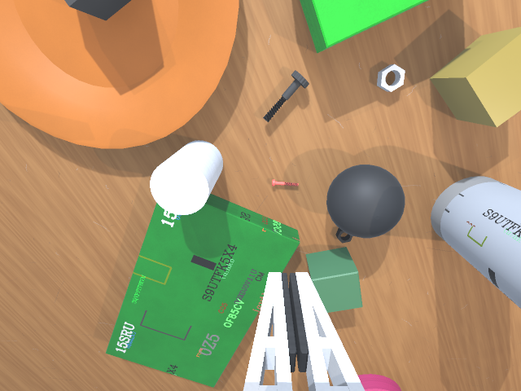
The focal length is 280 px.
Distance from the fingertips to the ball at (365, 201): 11.1 cm.
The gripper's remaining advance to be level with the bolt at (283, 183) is 14.1 cm.
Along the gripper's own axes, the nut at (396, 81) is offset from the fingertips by 9.0 cm right, 6.3 cm up and 14.2 cm forward.
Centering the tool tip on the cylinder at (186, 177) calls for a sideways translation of 5.7 cm left.
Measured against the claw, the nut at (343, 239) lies right.
